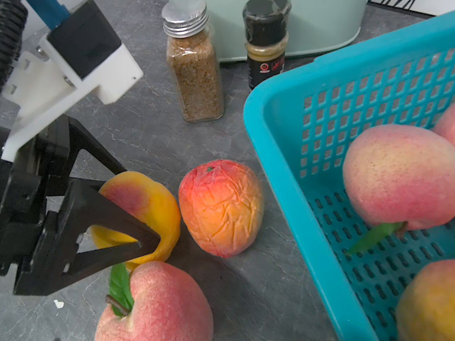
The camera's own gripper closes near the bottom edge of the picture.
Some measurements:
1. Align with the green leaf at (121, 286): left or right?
left
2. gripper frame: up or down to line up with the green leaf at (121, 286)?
down
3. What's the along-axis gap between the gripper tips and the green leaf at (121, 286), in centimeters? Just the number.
7.1
